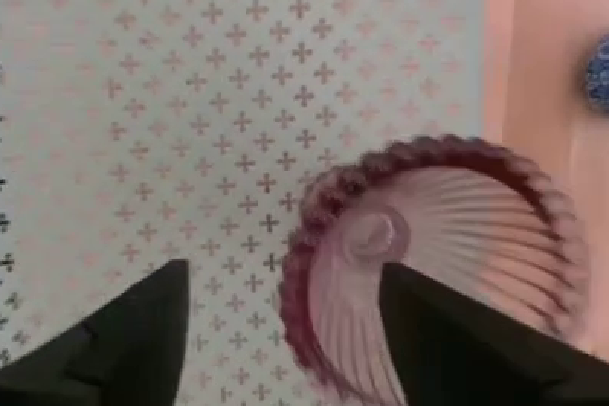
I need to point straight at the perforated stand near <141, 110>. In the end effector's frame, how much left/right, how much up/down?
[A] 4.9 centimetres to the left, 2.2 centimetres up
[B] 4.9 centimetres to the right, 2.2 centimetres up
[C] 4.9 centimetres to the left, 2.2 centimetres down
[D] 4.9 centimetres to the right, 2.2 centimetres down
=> A
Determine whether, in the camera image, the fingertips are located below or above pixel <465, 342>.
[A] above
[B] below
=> A
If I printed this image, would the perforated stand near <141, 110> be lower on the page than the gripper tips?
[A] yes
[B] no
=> B
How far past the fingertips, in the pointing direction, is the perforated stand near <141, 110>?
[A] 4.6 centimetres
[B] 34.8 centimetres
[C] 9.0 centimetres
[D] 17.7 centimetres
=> C
